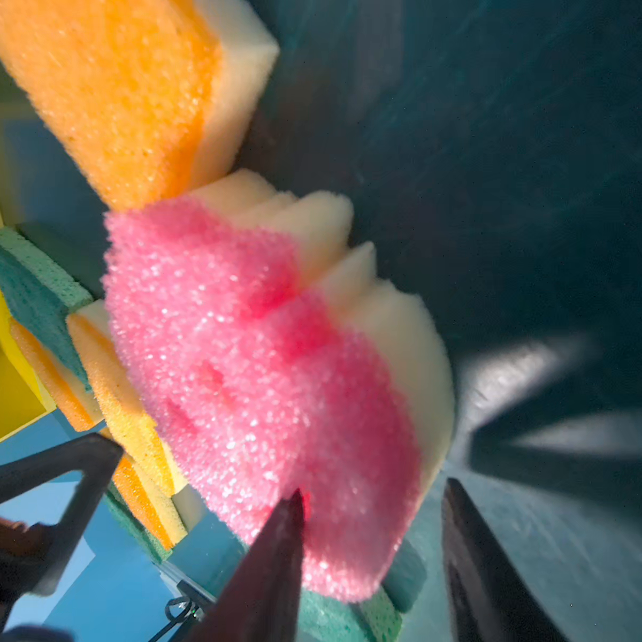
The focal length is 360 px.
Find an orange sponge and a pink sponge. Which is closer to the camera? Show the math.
Orange sponge: pixel (133, 426), depth ≈ 21.1 cm
Pink sponge: pixel (240, 297), depth ≈ 6.3 cm
Depths: 6.3 < 21.1
Closer: pink sponge
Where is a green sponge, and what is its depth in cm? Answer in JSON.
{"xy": [44, 295], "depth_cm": 21.4}
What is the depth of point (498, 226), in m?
0.068
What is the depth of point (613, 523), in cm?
8.1
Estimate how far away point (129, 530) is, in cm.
47.5
